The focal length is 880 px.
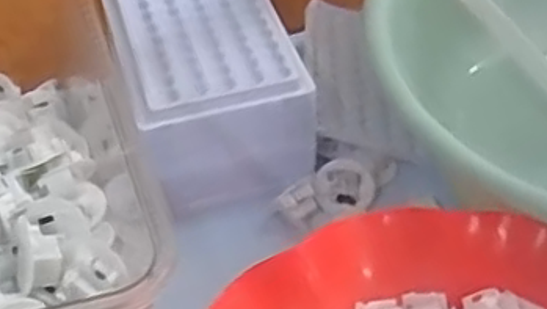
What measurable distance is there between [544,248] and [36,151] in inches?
9.28

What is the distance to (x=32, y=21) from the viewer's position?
0.56 metres

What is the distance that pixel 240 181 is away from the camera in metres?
0.49

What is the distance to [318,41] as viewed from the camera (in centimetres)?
55.9

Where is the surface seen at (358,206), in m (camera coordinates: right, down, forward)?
(0.047, 0.029, 0.499)

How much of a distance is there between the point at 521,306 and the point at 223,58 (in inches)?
7.83

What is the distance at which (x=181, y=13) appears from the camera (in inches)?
20.01

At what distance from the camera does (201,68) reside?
473 mm

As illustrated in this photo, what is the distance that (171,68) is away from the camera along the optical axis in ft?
1.55

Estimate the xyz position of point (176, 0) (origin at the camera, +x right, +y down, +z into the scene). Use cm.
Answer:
(-5.8, -9.1, 51.7)

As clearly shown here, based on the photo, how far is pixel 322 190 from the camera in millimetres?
505

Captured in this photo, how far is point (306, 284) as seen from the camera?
40.5cm

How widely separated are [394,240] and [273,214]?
11.0 cm

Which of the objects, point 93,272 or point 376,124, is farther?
point 376,124

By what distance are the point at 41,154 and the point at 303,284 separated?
0.13m

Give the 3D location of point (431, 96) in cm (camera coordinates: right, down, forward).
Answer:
(9.2, -3.4, 51.7)

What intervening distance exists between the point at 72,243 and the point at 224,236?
0.459 feet

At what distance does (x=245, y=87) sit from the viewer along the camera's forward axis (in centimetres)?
46.4

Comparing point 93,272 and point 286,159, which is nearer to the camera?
point 93,272

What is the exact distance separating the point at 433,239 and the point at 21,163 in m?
0.19
